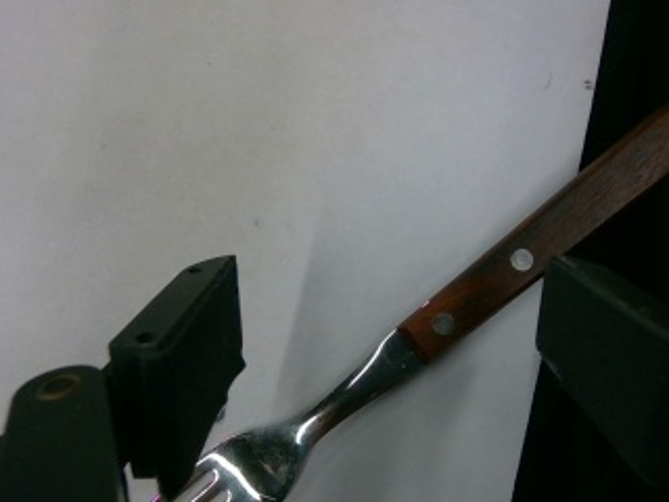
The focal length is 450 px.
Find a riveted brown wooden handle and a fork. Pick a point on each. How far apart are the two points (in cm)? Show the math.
Riveted brown wooden handle: at (667, 137), depth ≈ 12.1 cm
Fork: at (249, 469), depth ≈ 12.2 cm
Offset across the image ≈ 14.4 cm
Depth offset = 12.2 − 12.1 = 0.1 cm
Total distance = √(offset across the image² + depth offset²) = √(14.4² + 0.1²) = 14.4 cm
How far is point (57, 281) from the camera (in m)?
0.136
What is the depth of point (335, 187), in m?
0.135
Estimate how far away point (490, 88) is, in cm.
13.6
